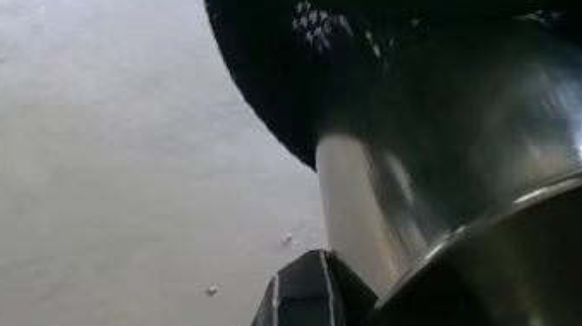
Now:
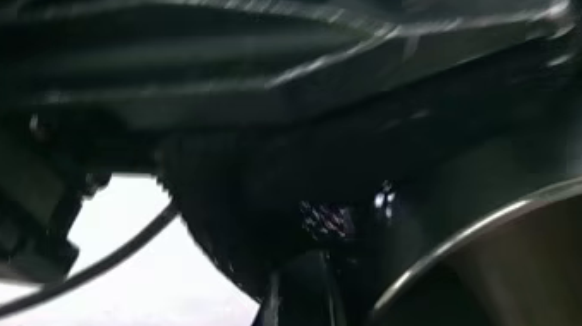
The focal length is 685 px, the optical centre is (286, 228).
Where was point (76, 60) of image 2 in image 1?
out of view
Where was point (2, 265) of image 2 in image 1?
on the gripper
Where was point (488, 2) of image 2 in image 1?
on the gripper
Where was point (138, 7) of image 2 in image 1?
out of view
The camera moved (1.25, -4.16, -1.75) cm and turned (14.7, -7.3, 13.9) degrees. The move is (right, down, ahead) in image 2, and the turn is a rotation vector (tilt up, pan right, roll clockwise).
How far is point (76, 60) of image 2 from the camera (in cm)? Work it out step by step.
Same point in image 1: out of view, so can't triangulate
Estimated depth: about 7.9 cm
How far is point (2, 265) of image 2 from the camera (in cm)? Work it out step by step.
Same point in image 1: it moves with the camera, so can't triangulate
Estimated depth: about 9.4 cm
